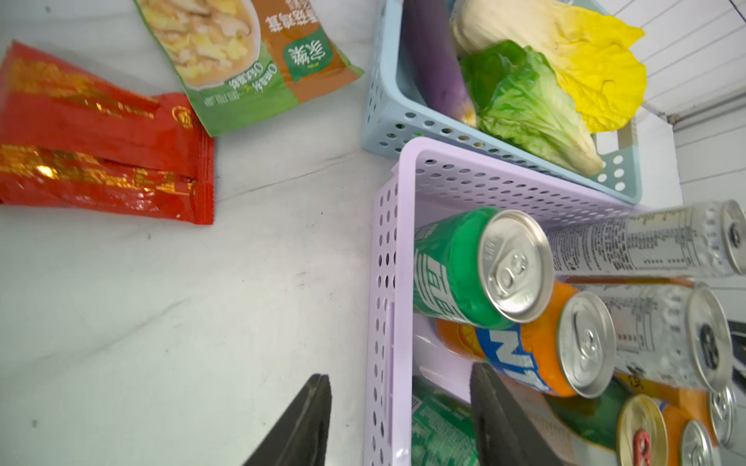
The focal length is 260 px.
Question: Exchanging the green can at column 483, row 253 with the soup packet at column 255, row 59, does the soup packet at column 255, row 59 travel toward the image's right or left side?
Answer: right

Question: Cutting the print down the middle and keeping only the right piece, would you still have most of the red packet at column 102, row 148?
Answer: no

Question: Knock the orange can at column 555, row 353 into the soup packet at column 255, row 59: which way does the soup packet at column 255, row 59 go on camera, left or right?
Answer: left

